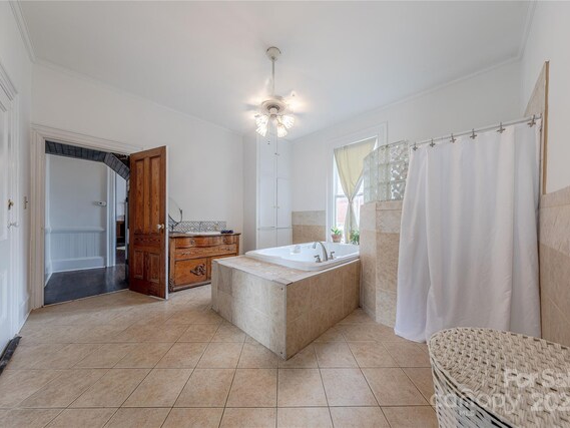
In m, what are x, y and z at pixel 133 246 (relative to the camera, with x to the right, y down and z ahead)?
(-2.02, 0.43, 2.98)

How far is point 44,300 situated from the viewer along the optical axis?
251cm

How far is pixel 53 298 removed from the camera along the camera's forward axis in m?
2.66

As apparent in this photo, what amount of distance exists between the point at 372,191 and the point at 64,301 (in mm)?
3635

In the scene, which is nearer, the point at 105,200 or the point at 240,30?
the point at 240,30

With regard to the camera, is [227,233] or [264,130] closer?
[264,130]

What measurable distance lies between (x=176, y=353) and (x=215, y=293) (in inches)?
28.0

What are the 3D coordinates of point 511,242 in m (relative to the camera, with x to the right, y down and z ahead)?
(1.46, 0.18, 1.42)

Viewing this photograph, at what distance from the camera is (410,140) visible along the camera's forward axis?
2.84 metres

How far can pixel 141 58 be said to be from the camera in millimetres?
2252

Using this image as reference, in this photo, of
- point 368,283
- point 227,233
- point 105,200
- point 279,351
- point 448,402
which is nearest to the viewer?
point 448,402

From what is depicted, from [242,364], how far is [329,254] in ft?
6.93

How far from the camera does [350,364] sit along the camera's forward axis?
4.86 feet

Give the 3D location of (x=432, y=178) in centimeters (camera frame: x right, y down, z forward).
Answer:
(115, -28, 173)

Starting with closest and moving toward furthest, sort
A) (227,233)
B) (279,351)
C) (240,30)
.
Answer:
1. (279,351)
2. (240,30)
3. (227,233)

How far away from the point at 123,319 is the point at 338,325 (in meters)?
2.02

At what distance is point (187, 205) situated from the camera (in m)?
3.50

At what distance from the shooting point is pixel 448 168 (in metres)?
1.70

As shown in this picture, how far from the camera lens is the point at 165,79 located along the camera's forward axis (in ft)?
8.46

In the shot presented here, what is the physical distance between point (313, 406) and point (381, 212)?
1575 mm

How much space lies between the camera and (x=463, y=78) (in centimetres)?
244

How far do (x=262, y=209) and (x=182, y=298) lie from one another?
1.89 m

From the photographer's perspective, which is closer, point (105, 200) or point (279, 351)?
point (279, 351)
